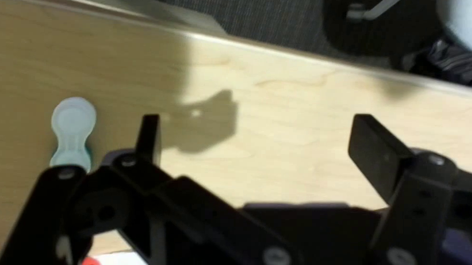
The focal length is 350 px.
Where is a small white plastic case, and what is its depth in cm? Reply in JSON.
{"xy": [73, 117], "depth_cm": 26.2}
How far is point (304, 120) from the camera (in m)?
0.295
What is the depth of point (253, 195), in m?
0.319
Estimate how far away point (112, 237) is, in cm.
31.4
